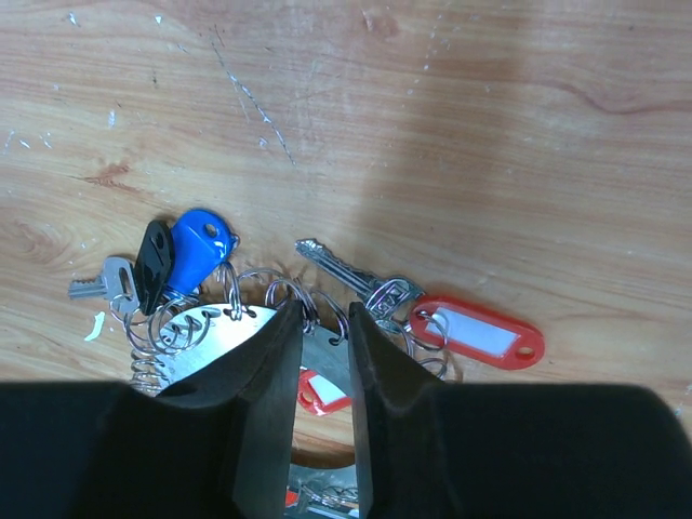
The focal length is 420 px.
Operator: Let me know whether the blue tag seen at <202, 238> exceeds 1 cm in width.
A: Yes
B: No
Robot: A
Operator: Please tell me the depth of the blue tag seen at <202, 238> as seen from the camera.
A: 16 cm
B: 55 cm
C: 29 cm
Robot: A
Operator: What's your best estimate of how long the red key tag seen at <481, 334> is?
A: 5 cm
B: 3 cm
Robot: A
